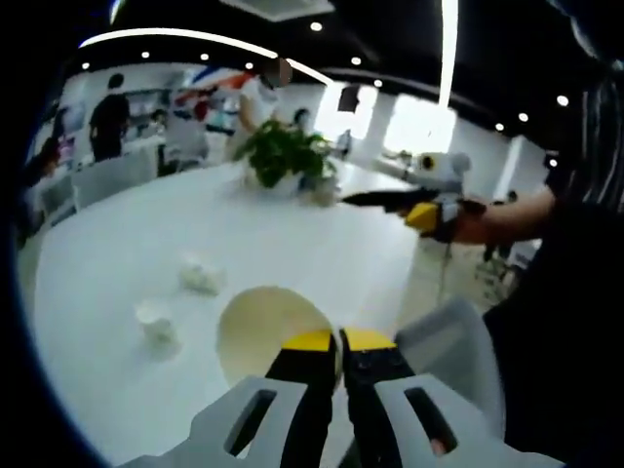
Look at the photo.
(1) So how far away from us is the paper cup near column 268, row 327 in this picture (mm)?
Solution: 100 mm
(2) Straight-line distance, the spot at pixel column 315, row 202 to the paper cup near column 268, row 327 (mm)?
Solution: 785 mm
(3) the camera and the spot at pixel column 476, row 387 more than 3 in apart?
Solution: yes
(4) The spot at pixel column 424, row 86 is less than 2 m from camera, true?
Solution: no
